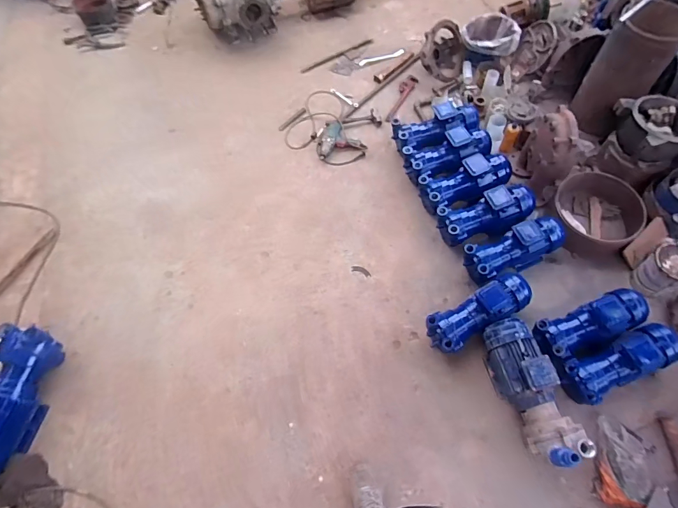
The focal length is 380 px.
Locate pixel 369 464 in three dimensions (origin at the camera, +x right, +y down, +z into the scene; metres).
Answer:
(0.124, 0.846, 1.473)

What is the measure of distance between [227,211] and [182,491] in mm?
1292

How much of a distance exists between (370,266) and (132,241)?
4.075ft

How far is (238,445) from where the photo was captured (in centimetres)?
153.5

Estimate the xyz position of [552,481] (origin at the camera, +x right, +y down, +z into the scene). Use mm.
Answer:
(833, 888, 1383)

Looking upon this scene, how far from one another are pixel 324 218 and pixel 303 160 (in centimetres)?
37.5

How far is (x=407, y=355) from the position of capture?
5.470 feet

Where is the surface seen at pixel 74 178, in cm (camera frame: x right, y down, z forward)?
(-146.6, -41.5, 224.3)

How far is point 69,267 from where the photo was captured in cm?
198.8

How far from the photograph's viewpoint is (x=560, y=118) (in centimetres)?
182.8

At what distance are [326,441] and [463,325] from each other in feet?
2.44

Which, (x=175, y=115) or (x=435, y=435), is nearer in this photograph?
(x=435, y=435)

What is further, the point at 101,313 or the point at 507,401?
the point at 101,313

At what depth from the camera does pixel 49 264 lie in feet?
6.55

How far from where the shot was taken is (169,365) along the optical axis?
1708 mm

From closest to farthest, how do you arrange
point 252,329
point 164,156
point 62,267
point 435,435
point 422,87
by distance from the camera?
point 435,435
point 252,329
point 62,267
point 164,156
point 422,87

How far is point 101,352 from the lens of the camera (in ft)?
5.70

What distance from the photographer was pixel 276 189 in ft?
7.05

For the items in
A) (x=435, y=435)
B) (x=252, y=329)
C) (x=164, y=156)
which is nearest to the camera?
(x=435, y=435)

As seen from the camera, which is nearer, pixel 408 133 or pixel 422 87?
pixel 408 133

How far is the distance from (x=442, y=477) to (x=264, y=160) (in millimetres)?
1830

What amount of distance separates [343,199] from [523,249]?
38.54 inches

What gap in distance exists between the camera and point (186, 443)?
1.55m
